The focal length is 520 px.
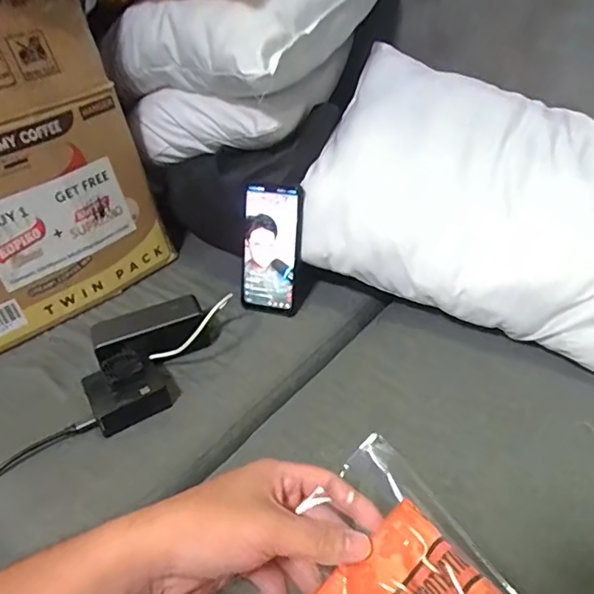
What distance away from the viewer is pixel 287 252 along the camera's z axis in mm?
663

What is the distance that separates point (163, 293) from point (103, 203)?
0.512ft

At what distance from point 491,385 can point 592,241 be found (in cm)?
17.7

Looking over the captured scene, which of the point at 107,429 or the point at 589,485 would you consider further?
the point at 107,429

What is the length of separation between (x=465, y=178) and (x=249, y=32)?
0.280 m

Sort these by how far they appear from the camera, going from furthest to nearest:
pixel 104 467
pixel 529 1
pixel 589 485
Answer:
pixel 529 1, pixel 104 467, pixel 589 485

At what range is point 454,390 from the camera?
0.541m

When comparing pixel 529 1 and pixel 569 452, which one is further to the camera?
pixel 529 1

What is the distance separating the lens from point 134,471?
535 mm

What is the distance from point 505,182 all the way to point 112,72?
57.2 cm

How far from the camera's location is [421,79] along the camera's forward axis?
2.191ft

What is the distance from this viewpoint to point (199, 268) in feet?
2.559

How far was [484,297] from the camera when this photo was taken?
0.560 metres

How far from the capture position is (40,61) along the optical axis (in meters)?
0.599

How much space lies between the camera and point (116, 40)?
2.414ft

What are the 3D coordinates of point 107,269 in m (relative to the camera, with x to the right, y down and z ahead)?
(-0.268, -0.039, 0.728)

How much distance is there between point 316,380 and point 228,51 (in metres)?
0.380

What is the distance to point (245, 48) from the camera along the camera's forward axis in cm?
55.0

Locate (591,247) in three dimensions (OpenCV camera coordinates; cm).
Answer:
(29.0, -4.8, 50.8)

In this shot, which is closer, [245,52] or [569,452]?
[569,452]

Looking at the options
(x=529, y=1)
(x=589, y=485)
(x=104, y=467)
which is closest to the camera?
(x=589, y=485)

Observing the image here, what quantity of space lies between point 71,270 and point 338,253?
35.7cm

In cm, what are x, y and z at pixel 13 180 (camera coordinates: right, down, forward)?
(-33.4, -13.7, 60.7)
